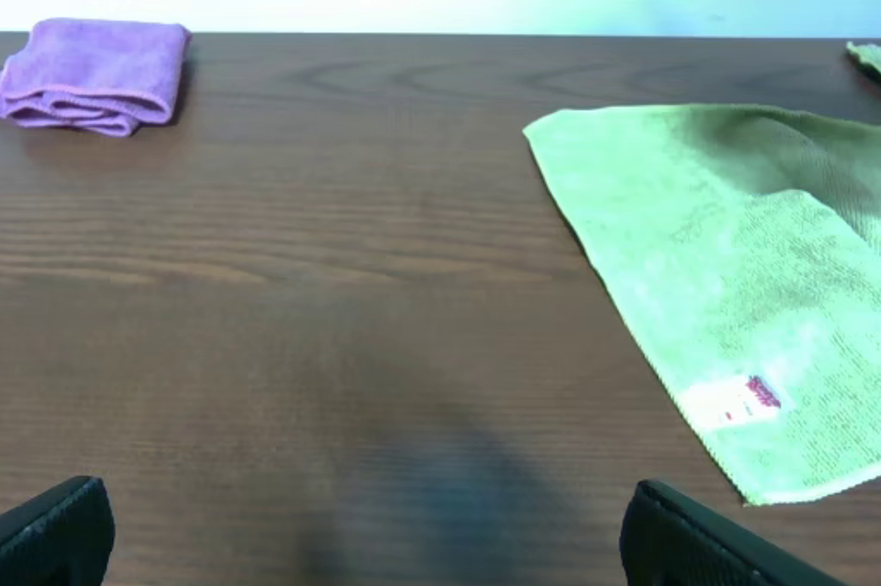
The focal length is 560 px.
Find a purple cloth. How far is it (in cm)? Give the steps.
Location: (88, 78)
Edge pixels: (0, 71), (177, 82)
Size in pixels = √((177 - 0)² + (82 - 71)²) = 177 px
Physical size ≈ 12.8 cm
Depth = focal length × physical size / size in pixels = 560 × 12.8 / 177 = 40.5 cm
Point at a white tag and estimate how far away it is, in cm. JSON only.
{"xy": [735, 402], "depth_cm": 26.2}
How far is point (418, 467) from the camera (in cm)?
23.7
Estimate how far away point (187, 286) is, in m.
0.31
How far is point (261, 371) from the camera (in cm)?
27.0
